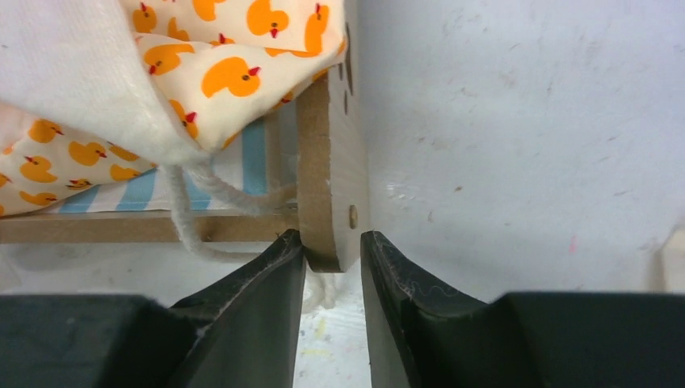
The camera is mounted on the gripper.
Q1. What's the depth of point (52, 36) in this frame (millimeters)? No need to be exact.
A1. ~91 millimeters.

Q2. Give the depth of point (471, 119) relative to the camera. [millimeters] No need to be exact.
A2. ~262 millimeters.

Q3. Point (371, 246) is less than 190 millimeters from camera, true? Reply YES or NO.
A3. YES.

Q4. How far does point (102, 111) lie from the point of view of this shot (millimeters)? No need to be exact.
A4. ~90 millimeters.

